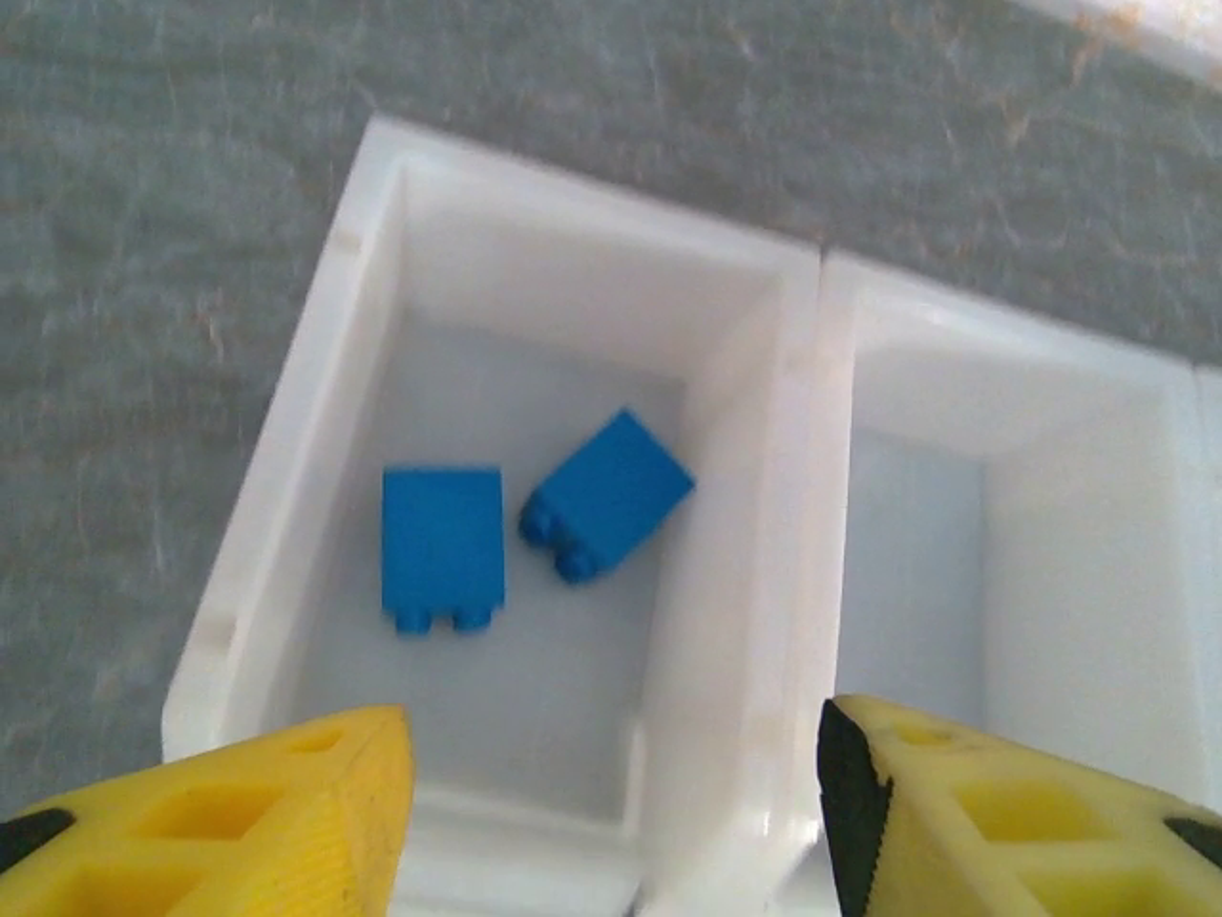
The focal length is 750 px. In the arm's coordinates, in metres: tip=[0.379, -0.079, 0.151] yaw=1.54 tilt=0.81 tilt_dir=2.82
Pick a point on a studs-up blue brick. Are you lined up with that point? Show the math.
Studs-up blue brick: at (613, 491)
Spot straight below the gripper: (482, 721)
Gap right in the image ≈ 0.031 m
Gap up in the image ≈ 0.062 m
Image right, in the arm's axes = (cos(yaw), sin(yaw)) = (cos(1.54), sin(1.54)) = (0.031, 1.000)
Image up, in the arm's axes = (-sin(yaw), cos(yaw)) = (-1.000, 0.031)
Move = gap right × image right + gap up × image up = 0.031 × (0.031, 1.000) + 0.062 × (-1.000, 0.031) = (-0.061, 0.033) m
Target = tip + move = (0.379, -0.079) + (-0.061, 0.033) = (0.318, -0.046) m
Distance to move = √((-0.061)² + 0.033²) = 0.069 m
Lined up (within 0.02 m)? 0.069 ≥ 0.02, so no
